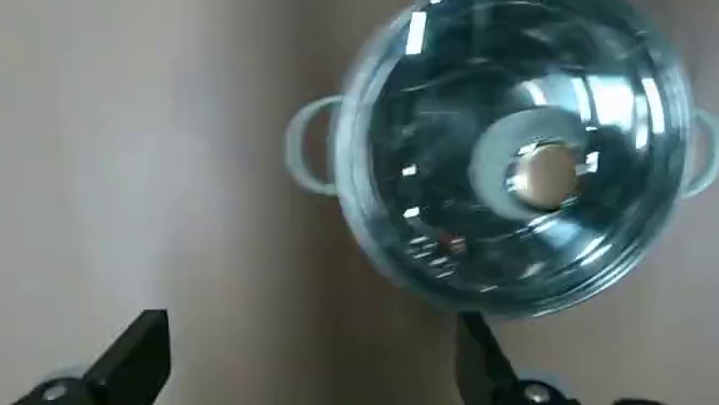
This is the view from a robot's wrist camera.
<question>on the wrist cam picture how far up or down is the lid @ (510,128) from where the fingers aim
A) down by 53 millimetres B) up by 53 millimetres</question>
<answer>B</answer>
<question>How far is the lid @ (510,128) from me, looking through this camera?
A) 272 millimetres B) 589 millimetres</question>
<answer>A</answer>
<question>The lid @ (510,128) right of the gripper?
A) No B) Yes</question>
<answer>B</answer>
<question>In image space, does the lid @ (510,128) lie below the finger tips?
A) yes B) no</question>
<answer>B</answer>
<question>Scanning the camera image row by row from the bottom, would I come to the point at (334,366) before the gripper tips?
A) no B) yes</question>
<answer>B</answer>
